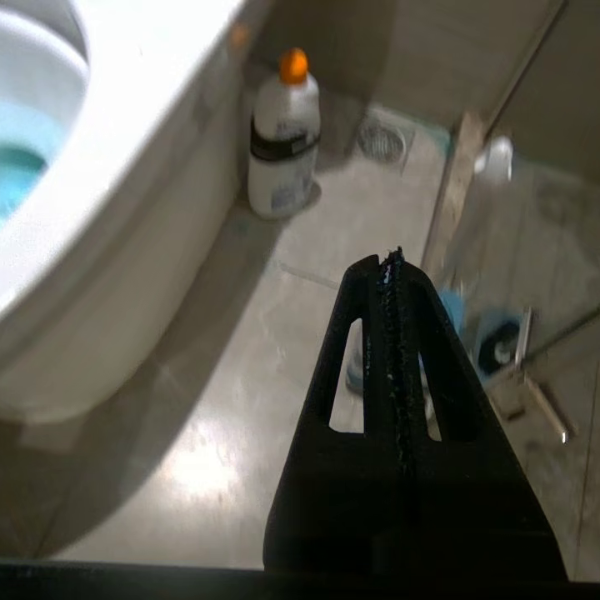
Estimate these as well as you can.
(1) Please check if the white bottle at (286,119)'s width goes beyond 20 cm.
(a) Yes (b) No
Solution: (b) No
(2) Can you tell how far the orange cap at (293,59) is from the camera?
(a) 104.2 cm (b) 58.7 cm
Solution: (b) 58.7 cm
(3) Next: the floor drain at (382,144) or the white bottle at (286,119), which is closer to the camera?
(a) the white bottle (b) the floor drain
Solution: (a) the white bottle
